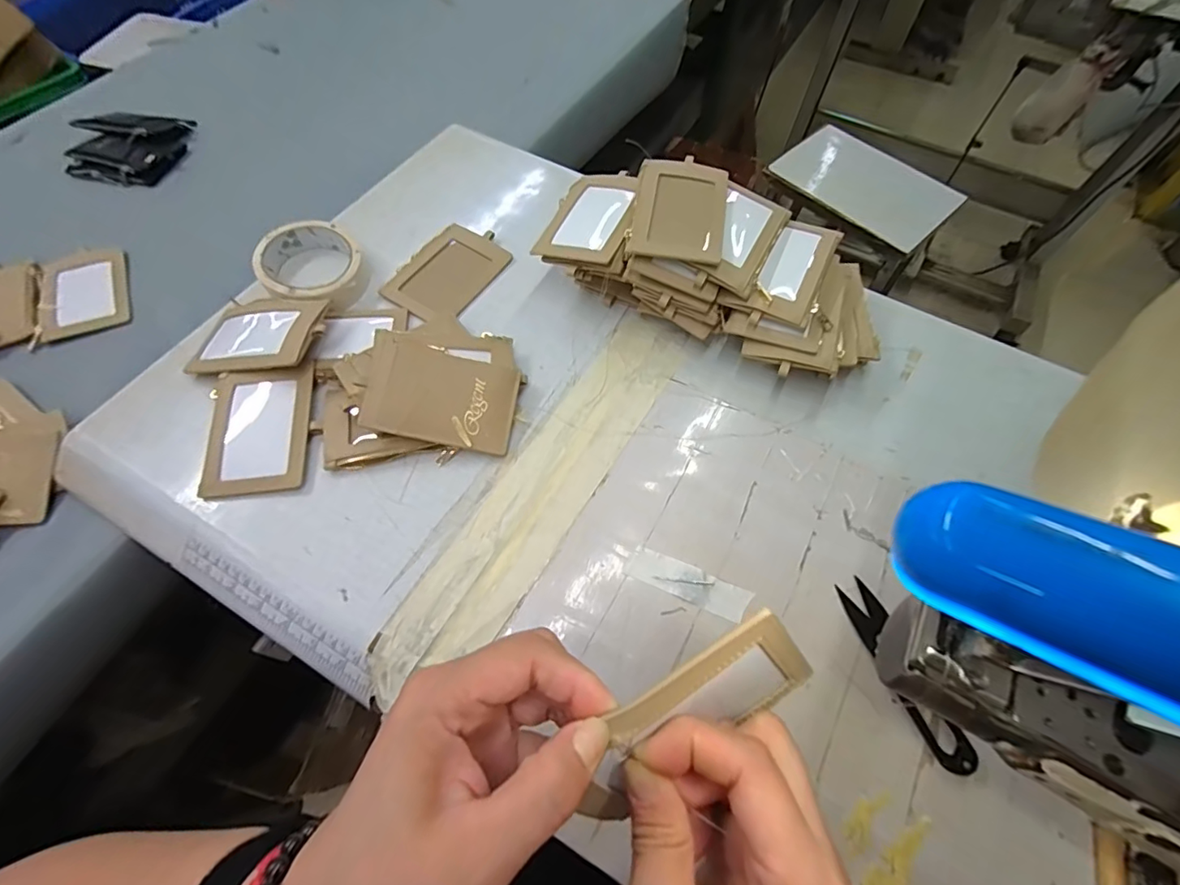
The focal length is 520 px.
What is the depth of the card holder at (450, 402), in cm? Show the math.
Edges: (366, 369), (517, 400)
Actual span ≈ 12.0 cm
Span in pixels = sqrt((517 - 366)^2 + (400 - 369)^2) = 154 px
Distance = focal length * actual span / span in pixels = 520 * 12.0 / 154 = 40.5 cm
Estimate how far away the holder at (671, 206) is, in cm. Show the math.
Edges: (688, 159), (674, 260)
Actual span ≈ 8.3 cm
Span in pixels = sqrt((688 - 674)^2 + (260 - 159)^2) = 102 px
Distance = focal length * actual span / span in pixels = 520 * 8.3 / 102 = 42.3 cm
